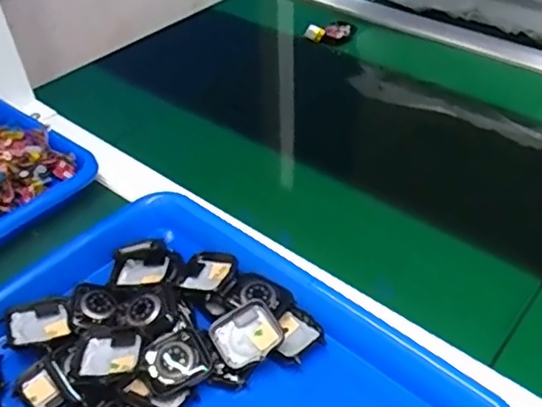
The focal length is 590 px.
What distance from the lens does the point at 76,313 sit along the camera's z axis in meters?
0.40

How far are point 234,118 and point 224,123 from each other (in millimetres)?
18

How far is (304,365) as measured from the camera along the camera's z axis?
385 mm

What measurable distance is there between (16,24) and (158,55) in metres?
0.55

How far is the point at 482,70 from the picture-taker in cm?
74.2

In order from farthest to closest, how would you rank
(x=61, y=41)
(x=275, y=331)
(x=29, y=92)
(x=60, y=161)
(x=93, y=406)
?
(x=61, y=41), (x=29, y=92), (x=60, y=161), (x=275, y=331), (x=93, y=406)

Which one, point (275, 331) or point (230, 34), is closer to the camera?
point (275, 331)

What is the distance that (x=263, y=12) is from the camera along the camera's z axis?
87.3cm

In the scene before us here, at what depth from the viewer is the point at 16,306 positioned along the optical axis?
1.347ft

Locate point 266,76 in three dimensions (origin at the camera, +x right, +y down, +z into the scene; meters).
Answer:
(-0.006, -0.201, 0.932)

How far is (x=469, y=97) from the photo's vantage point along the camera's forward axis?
76.5 cm

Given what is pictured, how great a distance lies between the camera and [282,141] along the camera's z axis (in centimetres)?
100.4

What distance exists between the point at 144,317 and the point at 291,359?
102mm

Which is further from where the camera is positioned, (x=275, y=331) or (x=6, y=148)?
(x=6, y=148)

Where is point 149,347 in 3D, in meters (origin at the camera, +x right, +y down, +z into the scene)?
(-0.078, 0.093, 0.381)

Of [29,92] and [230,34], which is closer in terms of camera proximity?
[29,92]

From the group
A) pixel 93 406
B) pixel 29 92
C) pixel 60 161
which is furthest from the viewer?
pixel 29 92

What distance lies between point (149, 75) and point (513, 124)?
48.5 centimetres

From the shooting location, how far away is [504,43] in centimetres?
72.0

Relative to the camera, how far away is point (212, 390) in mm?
379

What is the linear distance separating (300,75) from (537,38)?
397 mm

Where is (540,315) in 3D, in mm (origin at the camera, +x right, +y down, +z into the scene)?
(310, 128, 666)

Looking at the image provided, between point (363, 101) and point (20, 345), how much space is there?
1.41 meters
